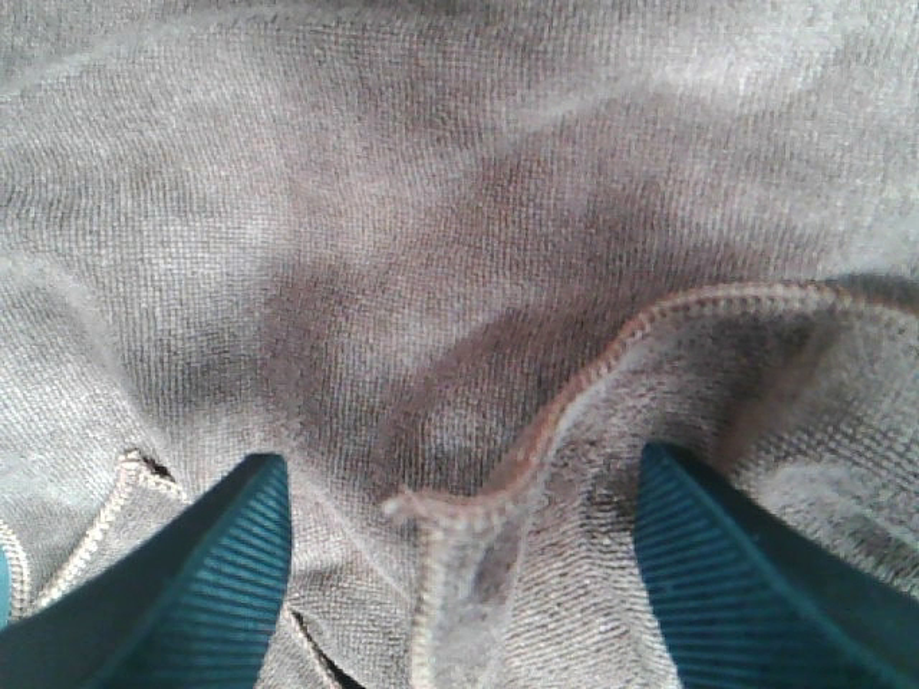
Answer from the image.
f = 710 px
gripper to the dark brown plush towel located at (430, 257) move?? left right up down fwd back
In metres, please. Digits only. Positive means right and down and forward. (-0.005, -0.032, 0.036)
